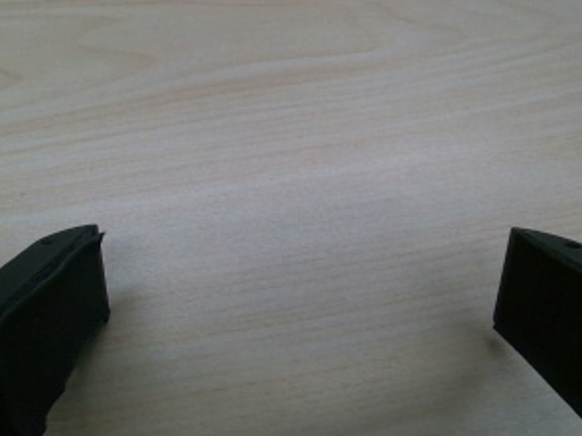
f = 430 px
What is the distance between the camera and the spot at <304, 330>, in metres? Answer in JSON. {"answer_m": 0.099}
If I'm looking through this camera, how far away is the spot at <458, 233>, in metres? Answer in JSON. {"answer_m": 0.115}
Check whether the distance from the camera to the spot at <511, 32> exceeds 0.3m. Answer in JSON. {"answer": false}
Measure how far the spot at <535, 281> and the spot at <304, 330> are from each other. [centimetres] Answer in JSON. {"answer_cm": 4.8}
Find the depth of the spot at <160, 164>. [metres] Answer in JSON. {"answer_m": 0.117}
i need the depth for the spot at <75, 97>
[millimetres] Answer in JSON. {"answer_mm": 125}
